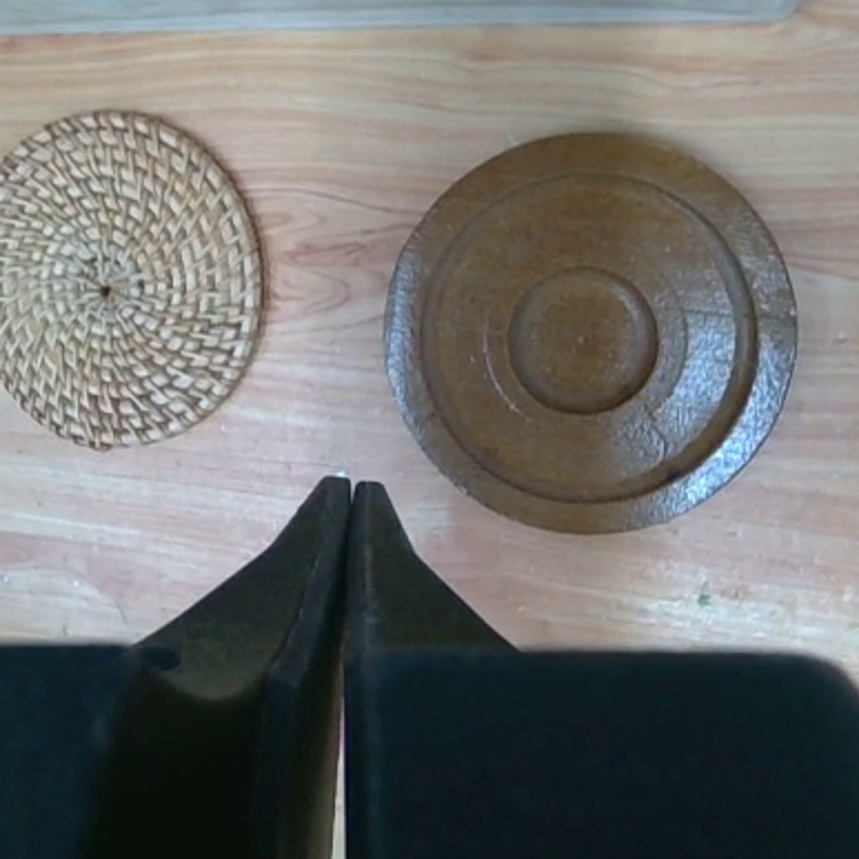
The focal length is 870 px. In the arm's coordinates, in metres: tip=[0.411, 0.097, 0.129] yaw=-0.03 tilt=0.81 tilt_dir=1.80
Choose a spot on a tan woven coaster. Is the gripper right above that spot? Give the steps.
Tan woven coaster: pixel (112, 256)
Going straight down, the gripper lands at: (459, 425)
Error right in the picture ≈ -0.113 m
Error up in the picture ≈ 0.050 m
Picture right, in the arm's axes = (cos(yaw), sin(yaw)) = (cos(-0.03), sin(-0.03)) = (1.000, -0.030)
Picture up, in the arm's axes = (-sin(yaw), cos(yaw)) = (0.030, 1.000)
Move = error right * picture right + error up * picture up = -0.113 * (1.000, -0.030) + 0.050 * (0.030, 1.000) = (-0.112, 0.053) m
New position = tip + move = (0.411, 0.097) + (-0.112, 0.053) = (0.299, 0.150) m
Length of the move = sqrt((-0.112)^2 + 0.053^2) = 0.124 m
Lined up (within 0.02 m)? 0.124 >= 0.02, so no
